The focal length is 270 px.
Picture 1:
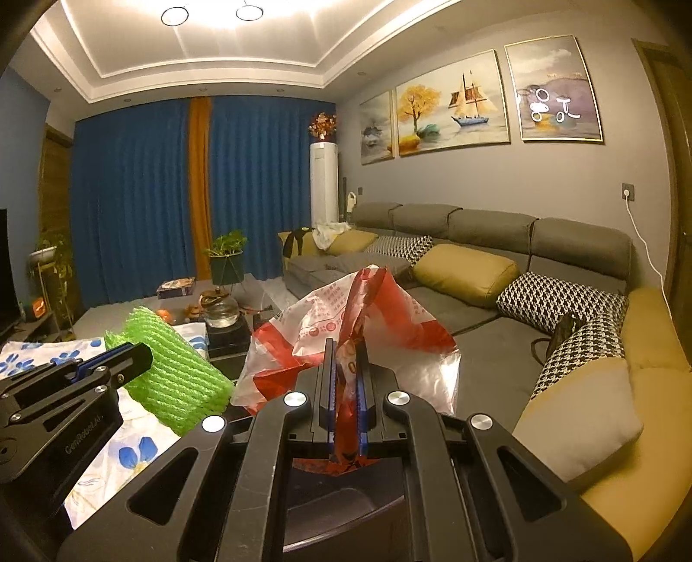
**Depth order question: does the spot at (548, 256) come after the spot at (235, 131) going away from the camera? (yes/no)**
no

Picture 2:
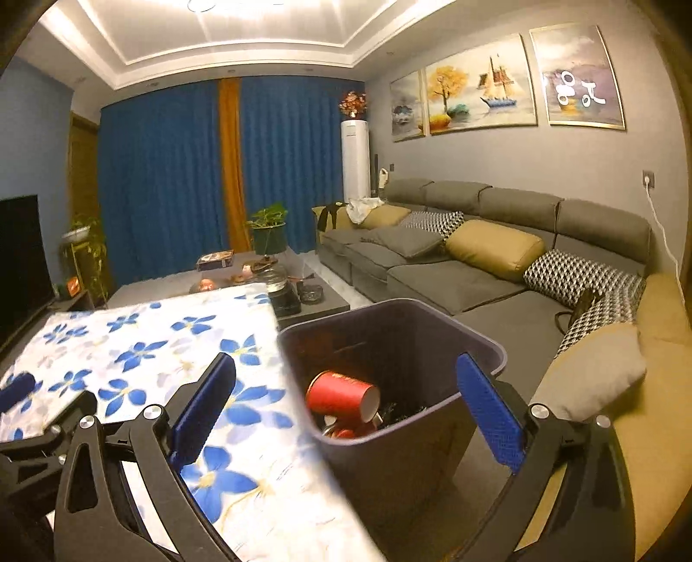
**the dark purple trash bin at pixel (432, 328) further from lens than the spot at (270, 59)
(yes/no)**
no

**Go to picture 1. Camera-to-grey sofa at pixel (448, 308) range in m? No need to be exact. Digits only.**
1.3

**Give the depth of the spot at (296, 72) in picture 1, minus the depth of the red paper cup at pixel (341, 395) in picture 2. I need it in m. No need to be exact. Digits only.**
2.1

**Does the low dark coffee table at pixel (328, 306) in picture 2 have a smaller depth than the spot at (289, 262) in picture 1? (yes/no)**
yes

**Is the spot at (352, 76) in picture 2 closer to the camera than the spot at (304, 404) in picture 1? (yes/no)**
no

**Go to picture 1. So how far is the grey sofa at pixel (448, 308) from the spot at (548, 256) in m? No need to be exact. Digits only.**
0.7

